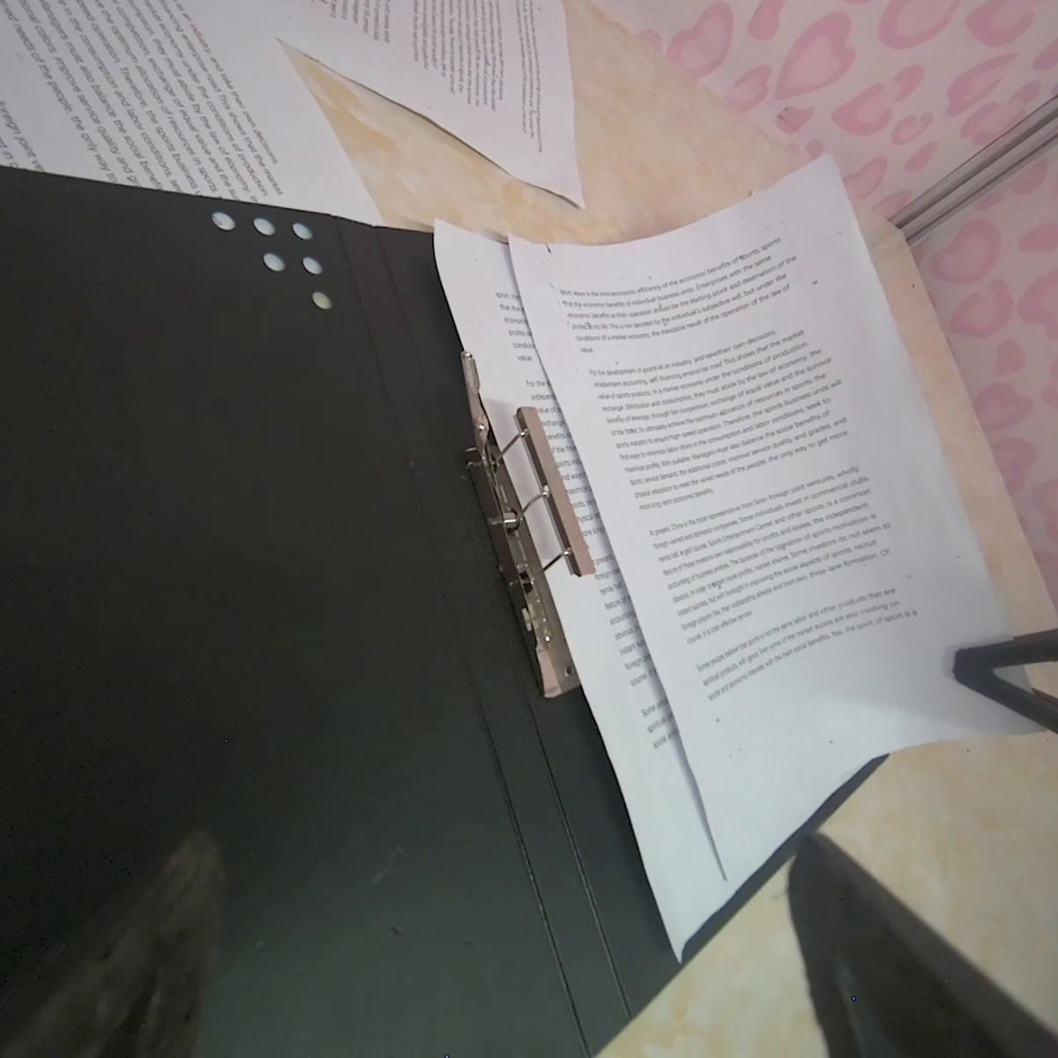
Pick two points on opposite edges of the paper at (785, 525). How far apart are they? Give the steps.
True size ≈ 29.3 cm
Edge pixels: (680, 230), (869, 758)
Apparent size = √((869 - 680)² + (758 - 230)²) = 561 px
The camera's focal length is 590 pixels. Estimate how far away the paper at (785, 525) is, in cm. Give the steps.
Distance from the camera = focal length · true size / apparent size = 590 · 29.3 / 561 = 30.8 cm
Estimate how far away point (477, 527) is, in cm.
23.6
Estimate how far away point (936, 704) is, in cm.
30.2
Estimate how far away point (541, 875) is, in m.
0.203
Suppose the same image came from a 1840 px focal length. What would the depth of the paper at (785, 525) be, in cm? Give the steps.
Distance from the camera = focal length · true size / apparent size = 1840 · 29.3 / 561 = 96.1 cm
